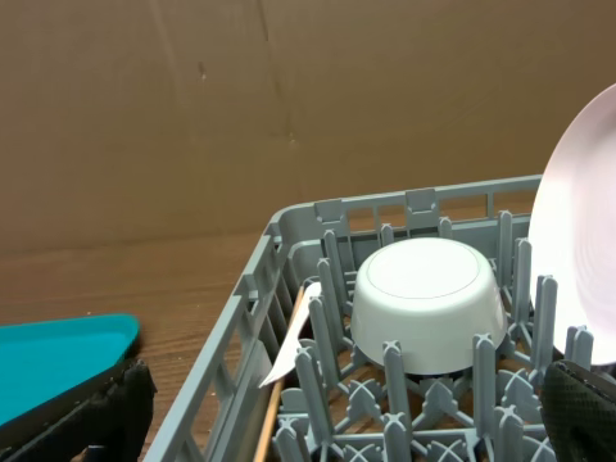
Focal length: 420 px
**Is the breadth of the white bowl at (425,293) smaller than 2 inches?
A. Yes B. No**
B.

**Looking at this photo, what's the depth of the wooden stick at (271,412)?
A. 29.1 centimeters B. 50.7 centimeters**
A.

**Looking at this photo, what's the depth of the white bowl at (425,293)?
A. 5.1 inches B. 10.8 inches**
B.

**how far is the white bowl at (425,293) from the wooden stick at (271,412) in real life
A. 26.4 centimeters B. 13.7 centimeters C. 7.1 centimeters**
B.

